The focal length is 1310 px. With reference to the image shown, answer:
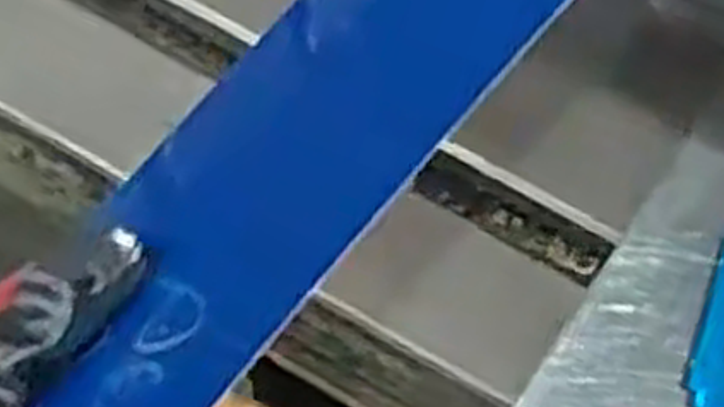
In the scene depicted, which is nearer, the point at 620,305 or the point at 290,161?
the point at 290,161

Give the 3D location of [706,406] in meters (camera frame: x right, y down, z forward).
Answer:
(0.146, 0.087, 0.546)

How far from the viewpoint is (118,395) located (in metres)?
0.34

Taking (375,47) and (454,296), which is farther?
(454,296)

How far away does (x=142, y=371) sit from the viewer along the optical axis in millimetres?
340

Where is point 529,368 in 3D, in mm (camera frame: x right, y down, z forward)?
(72, 71, 561)

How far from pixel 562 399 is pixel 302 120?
0.675 ft

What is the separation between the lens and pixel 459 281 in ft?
1.86

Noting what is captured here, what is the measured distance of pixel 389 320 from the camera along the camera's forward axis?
56.6 centimetres

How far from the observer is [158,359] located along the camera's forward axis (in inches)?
13.51

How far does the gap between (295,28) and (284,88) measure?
0.067 feet

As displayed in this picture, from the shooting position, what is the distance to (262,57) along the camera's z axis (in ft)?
1.36

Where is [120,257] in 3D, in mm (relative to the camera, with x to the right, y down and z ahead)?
(-59, 13, 333)

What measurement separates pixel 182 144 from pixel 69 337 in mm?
89

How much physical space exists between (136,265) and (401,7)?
5.37 inches

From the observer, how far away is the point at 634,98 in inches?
23.41

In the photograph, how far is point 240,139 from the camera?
0.41m

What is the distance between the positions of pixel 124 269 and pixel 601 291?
0.947 ft

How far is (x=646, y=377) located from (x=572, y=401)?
0.115 ft

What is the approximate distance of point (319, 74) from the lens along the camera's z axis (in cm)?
41.5
